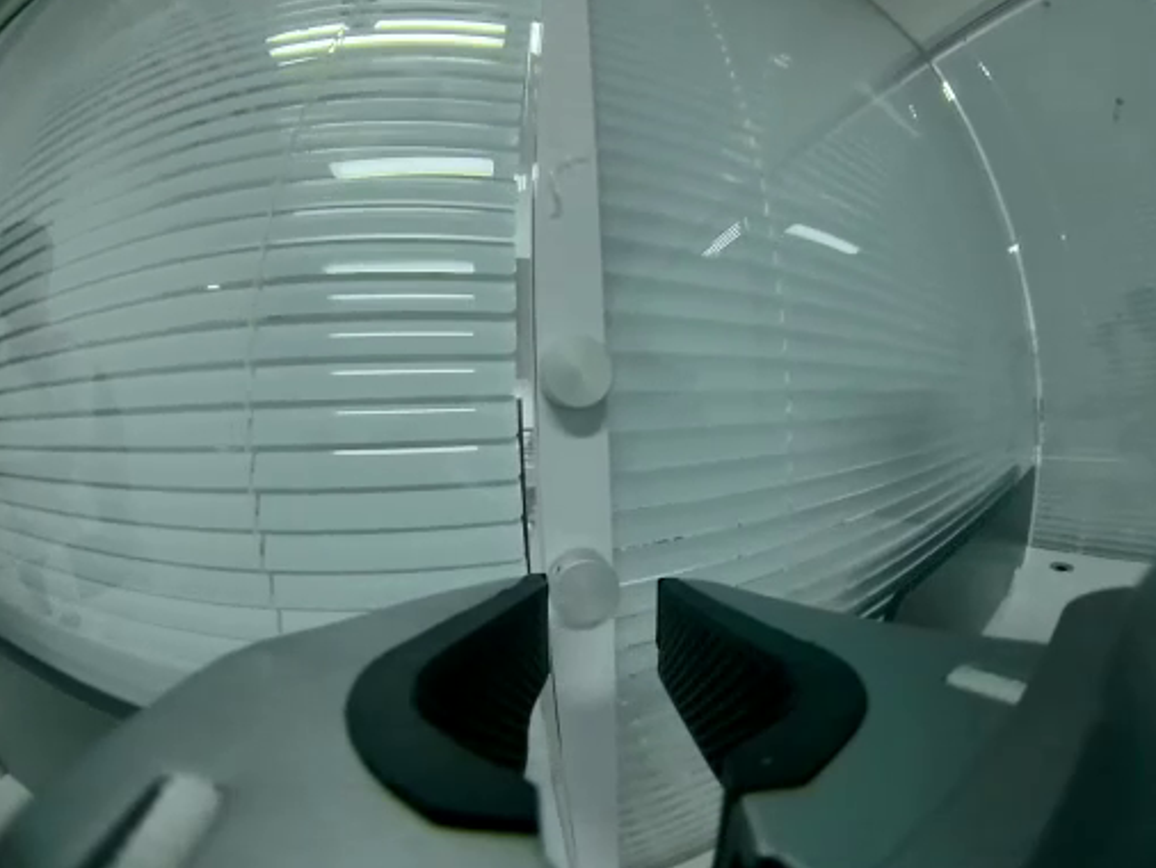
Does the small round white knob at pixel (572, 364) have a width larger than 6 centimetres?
no
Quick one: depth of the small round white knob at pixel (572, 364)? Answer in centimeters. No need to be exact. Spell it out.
fifteen centimetres
